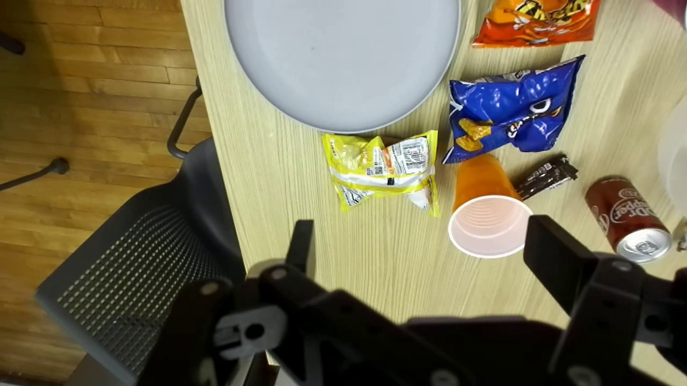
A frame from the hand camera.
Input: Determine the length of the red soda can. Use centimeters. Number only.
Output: 11.3
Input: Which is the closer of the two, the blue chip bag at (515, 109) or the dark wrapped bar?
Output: blue chip bag
